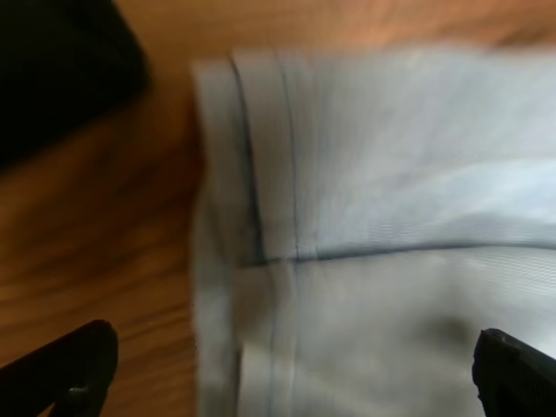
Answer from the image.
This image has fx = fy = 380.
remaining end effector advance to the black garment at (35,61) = 0.041 metres
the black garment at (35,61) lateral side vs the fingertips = Left
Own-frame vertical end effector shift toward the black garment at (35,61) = Up
